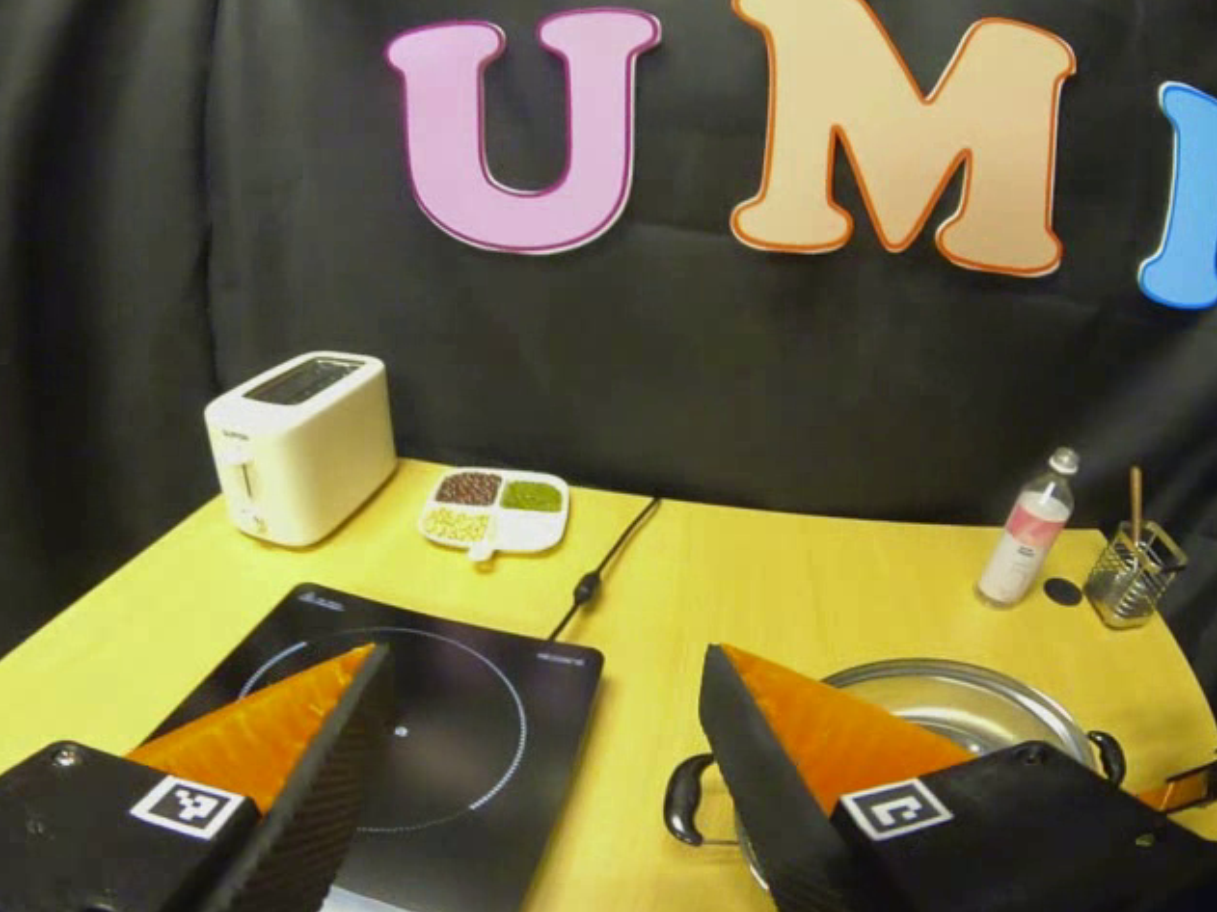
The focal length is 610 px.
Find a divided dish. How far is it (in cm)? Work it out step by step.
Location: (492, 511)
Edge pixels: (421, 515), (569, 515)
Apparent size = 569 - 421 = 148 px
True size ≈ 15.8 cm
Distance from the camera = focal length · true size / apparent size = 610 · 15.8 / 148 = 65.1 cm
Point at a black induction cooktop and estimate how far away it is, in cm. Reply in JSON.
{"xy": [473, 766], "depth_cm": 30.6}
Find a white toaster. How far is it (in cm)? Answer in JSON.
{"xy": [297, 444], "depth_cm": 53.7}
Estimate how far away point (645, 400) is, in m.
0.645
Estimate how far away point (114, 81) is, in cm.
52.1
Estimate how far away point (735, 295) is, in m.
0.572
